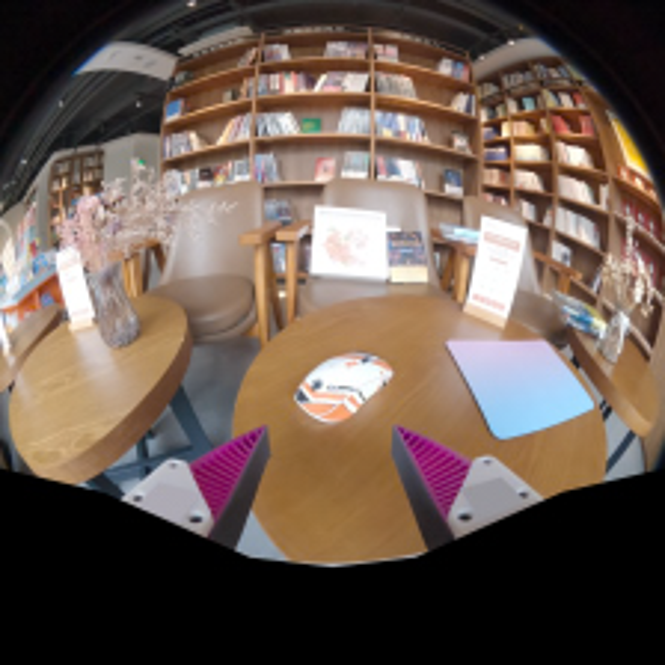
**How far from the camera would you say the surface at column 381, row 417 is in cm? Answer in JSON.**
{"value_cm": 27.6}

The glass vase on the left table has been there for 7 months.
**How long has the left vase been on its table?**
7 months

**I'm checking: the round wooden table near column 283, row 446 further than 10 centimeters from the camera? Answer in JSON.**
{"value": true}

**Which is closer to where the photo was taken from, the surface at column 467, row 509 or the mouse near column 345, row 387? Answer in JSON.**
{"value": "surface at column 467, row 509"}

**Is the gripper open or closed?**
Open

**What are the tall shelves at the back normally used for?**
Holding books

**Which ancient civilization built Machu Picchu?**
The Inca

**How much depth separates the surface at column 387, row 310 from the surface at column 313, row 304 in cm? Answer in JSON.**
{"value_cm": 23.5}

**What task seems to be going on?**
Moving the mouse onto the mat

